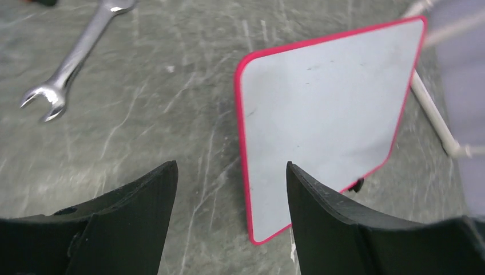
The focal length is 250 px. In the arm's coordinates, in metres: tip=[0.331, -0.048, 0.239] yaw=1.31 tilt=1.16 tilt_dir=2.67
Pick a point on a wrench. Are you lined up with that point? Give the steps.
Wrench: pixel (52, 89)
Going straight down, the gripper lands at: (169, 182)
Gap right in the image ~ -0.152 m
Gap up in the image ~ 0.107 m
Image right, in the arm's axes = (cos(yaw), sin(yaw)) = (cos(1.31), sin(1.31)) = (0.258, 0.966)
Image up, in the arm's axes = (-sin(yaw), cos(yaw)) = (-0.966, 0.258)
Move = gap right * image right + gap up * image up = -0.152 * (0.258, 0.966) + 0.107 * (-0.966, 0.258) = (-0.143, -0.119) m
Target = tip + move = (0.331, -0.048) + (-0.143, -0.119) = (0.188, -0.167) m
Distance to move = sqrt((-0.143)**2 + (-0.119)**2) = 0.186 m
Lined up (within 0.02 m)? 0.186 >= 0.02, so no
